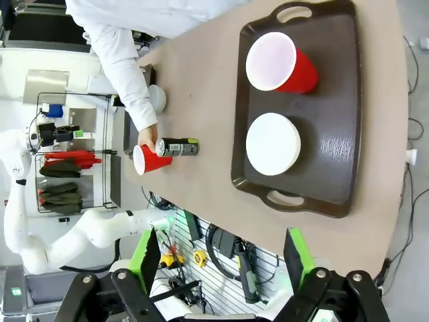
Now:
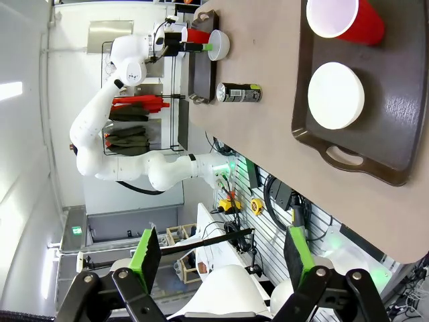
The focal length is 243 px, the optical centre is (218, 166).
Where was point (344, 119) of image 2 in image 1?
[283, 165]
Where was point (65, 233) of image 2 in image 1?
[5, 294]
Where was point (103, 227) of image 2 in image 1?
[42, 288]
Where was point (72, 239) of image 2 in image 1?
[13, 301]
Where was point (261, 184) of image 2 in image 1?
[203, 236]
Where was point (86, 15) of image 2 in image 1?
[25, 62]
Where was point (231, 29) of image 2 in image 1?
[168, 84]
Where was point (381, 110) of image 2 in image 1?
[317, 152]
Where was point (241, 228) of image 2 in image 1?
[186, 281]
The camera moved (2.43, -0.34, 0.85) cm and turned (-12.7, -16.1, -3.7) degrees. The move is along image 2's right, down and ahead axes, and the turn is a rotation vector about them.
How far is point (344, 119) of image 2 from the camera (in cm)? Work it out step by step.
Match in image 1: (283, 165)
Lens distortion: too large to triangulate
Depth by eye ≈ 34.6 cm
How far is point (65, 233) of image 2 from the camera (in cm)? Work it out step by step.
Match in image 1: (5, 294)
Lens distortion: too large to triangulate
Depth by eye ≈ 389.6 cm
